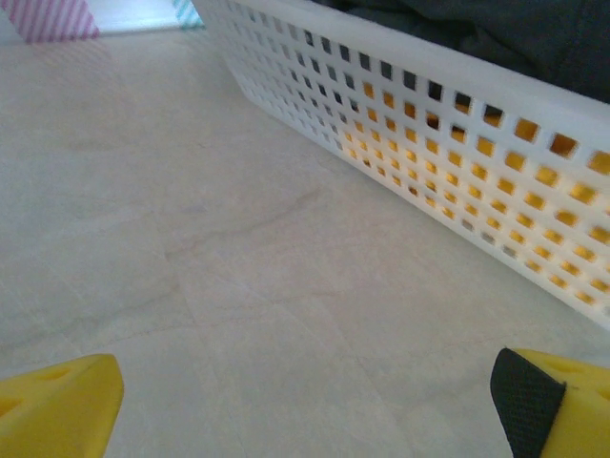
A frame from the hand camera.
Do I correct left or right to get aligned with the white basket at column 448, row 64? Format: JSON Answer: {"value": "right"}
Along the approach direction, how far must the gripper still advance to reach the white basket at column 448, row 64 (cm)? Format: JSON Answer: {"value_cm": 6.3}
